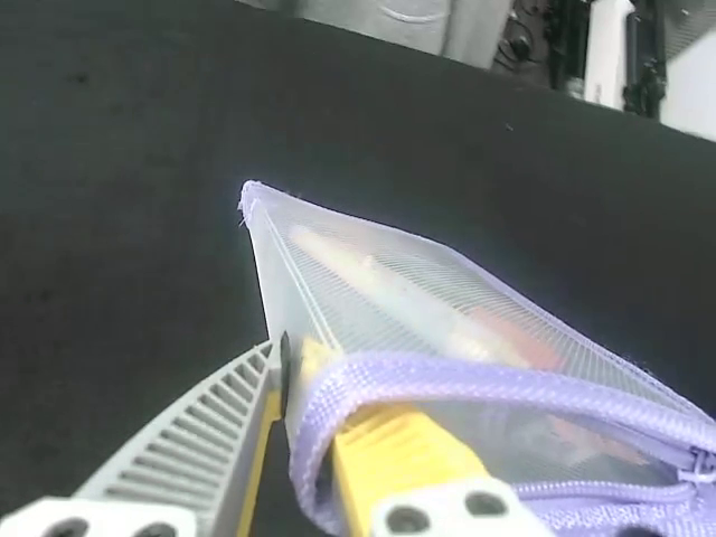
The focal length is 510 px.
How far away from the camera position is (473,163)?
0.35 m

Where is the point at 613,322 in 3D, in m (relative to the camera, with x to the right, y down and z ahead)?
(0.181, 0.042, 0.343)

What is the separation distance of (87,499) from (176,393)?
228 mm

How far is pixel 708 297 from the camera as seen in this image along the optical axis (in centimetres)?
35.8

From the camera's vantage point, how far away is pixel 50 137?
30.9cm

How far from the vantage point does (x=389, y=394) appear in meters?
0.10

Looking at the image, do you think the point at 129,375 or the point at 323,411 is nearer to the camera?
the point at 323,411

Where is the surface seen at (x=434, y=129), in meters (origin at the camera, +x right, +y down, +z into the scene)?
(0.062, -0.091, 0.352)

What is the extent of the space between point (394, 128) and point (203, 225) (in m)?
0.14

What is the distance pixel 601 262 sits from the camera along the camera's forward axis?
13.83 inches

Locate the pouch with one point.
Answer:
[448,336]

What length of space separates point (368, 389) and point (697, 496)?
98 mm

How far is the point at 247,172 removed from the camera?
32.5cm

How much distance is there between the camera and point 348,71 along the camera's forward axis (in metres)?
0.35

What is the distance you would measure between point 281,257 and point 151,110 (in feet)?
0.65

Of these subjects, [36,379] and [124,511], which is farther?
[36,379]

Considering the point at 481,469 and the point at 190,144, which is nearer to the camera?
the point at 481,469

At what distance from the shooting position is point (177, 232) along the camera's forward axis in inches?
12.21
